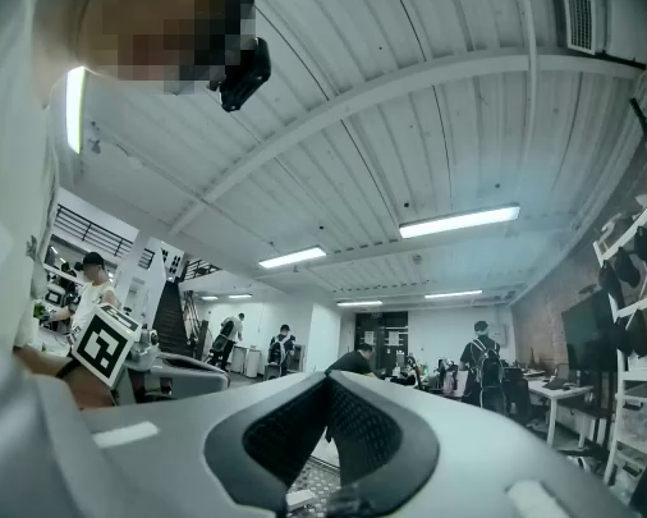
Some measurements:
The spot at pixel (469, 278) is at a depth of 3.43 metres.
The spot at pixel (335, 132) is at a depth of 1.43 metres.
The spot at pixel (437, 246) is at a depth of 2.29 metres.
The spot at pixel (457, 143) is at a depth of 1.28 metres.
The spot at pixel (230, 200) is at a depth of 2.29 metres.
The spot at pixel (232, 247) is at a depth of 3.49 metres.
